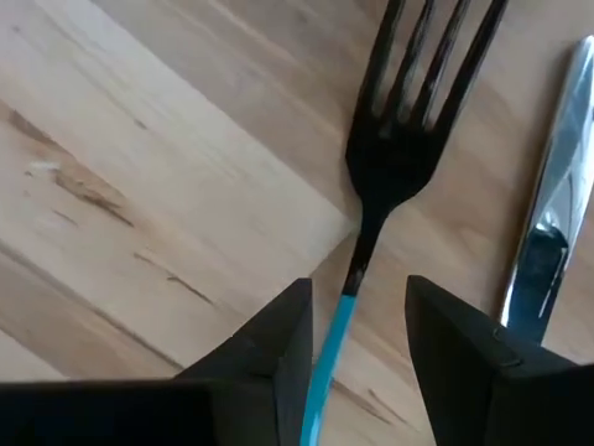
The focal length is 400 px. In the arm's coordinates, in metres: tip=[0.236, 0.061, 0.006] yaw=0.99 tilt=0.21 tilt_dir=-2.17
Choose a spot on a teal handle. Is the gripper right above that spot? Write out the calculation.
Teal handle: pixel (345, 307)
Going straight down, the gripper lands at: (361, 266)
Gap right in the picture ≈ -0.005 m
Gap up in the picture ≈ -0.015 m
Picture right, in the arm's axes = (cos(yaw), sin(yaw)) = (cos(0.99), sin(0.99)) = (0.549, 0.836)
Picture up, in the arm's axes = (-sin(yaw), cos(yaw)) = (-0.836, 0.549)
Move = gap right × picture right + gap up × picture up = -0.005 × (0.549, 0.836) + (-0.015) × (-0.836, 0.549) = (0.010, -0.012) m
Goal = tip + move = (0.236, 0.061) + (0.010, -0.012) = (0.246, 0.049) m
Length of the move = √(0.010² + (-0.012)²) = 0.016 m
Lined up (within 0.02 m)? 0.016 < 0.02, so yes
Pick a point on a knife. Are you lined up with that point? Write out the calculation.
Knife: pixel (568, 166)
Going straight down, the gripper lands at: (361, 266)
Gap right in the picture ≈ 0.054 m
Gap up in the picture ≈ 0.033 m
Picture right, in the arm's axes = (cos(yaw), sin(yaw)) = (cos(0.99), sin(0.99)) = (0.549, 0.836)
Picture up, in the arm's axes = (-sin(yaw), cos(yaw)) = (-0.836, 0.549)
Move = gap right × picture right + gap up × picture up = 0.054 × (0.549, 0.836) + 0.033 × (-0.836, 0.549) = (0.002, 0.063) m
Goal = tip + move = (0.236, 0.061) + (0.002, 0.063) = (0.238, 0.124) m
Length of the move = √(0.002² + 0.063²) = 0.063 m
Lined up (within 0.02 m)? 0.063 ≥ 0.02, so no
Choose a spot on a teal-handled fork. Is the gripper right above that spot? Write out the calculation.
Teal-handled fork: pixel (395, 143)
Going straight down, the gripper lands at: (361, 266)
Gap right in the picture ≈ 0.008 m
Gap up in the picture ≈ 0.037 m
Picture right, in the arm's axes = (cos(yaw), sin(yaw)) = (cos(0.99), sin(0.99)) = (0.549, 0.836)
Picture up, in the arm's axes = (-sin(yaw), cos(yaw)) = (-0.836, 0.549)
Move = gap right × picture right + gap up × picture up = 0.008 × (0.549, 0.836) + 0.037 × (-0.836, 0.549) = (-0.027, 0.027) m
Goal = tip + move = (0.236, 0.061) + (-0.027, 0.027) = (0.209, 0.088) m
Length of the move = √((-0.027)² + 0.027²) = 0.038 m
Lined up (within 0.02 m)? 0.038 ≥ 0.02, so no
